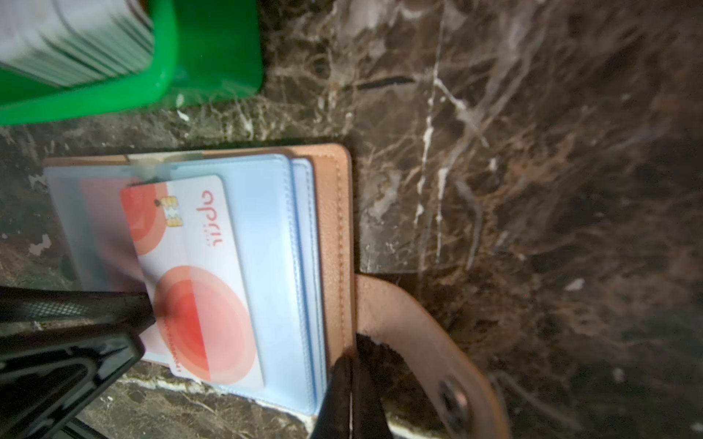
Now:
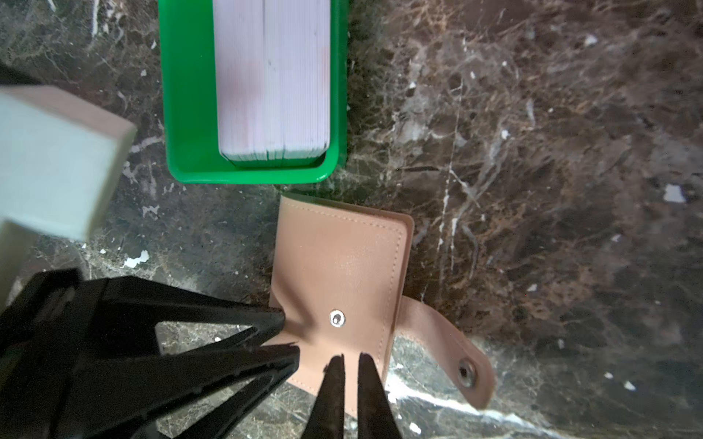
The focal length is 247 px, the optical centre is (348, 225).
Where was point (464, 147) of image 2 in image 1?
[460, 31]
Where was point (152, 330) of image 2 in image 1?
moved
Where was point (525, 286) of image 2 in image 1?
[563, 282]
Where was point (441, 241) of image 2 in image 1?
[420, 210]
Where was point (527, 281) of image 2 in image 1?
[567, 274]
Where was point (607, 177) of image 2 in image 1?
out of view
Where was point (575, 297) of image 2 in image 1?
[655, 301]
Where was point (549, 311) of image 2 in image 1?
[603, 323]
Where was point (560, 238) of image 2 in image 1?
[640, 197]
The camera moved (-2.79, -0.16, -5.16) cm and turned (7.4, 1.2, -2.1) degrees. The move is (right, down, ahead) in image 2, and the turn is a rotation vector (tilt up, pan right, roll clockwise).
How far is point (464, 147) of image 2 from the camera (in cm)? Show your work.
Match in image 1: (460, 31)
Lens distortion: small, but non-square pixels can throw off triangulation
Depth ~ 12.3 cm
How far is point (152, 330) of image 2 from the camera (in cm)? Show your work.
Match in image 1: it moved, so can't triangulate
Depth ~ 10.6 cm
